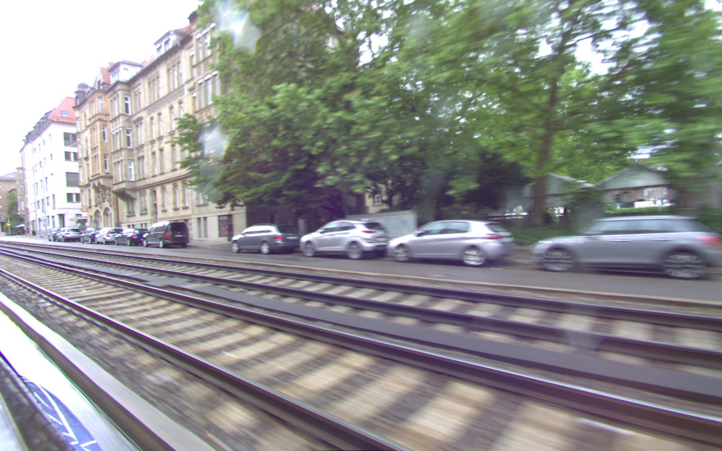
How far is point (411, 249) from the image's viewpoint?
12.8 metres

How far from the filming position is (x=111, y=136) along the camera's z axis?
141 ft

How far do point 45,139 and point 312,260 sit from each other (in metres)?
79.4

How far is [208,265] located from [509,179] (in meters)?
13.8

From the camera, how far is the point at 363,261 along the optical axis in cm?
1312

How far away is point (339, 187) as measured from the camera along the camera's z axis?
1768 cm

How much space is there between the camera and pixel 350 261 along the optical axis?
13549 millimetres

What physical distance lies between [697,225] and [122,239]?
1404 inches

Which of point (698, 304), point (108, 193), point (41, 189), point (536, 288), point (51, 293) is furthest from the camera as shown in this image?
point (41, 189)

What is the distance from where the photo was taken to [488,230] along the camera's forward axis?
11327mm

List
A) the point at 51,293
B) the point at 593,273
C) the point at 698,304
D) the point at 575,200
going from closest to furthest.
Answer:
the point at 698,304
the point at 51,293
the point at 593,273
the point at 575,200

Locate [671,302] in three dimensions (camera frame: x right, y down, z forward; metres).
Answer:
(4.59, 1.10, 5.45)

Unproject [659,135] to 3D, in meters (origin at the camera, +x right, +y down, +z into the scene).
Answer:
(8.44, -2.39, 10.40)

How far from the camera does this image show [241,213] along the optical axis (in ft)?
91.6

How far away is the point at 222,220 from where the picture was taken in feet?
99.4

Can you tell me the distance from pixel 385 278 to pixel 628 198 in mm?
15991

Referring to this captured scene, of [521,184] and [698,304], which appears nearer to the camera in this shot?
[698,304]

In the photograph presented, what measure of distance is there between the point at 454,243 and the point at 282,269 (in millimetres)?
5363

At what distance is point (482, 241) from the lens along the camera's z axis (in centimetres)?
1122

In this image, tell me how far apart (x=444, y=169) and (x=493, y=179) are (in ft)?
11.3

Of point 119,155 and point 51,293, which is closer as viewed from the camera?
point 51,293

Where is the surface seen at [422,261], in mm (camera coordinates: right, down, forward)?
(2332, 1251, 13068)

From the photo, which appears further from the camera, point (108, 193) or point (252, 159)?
point (108, 193)
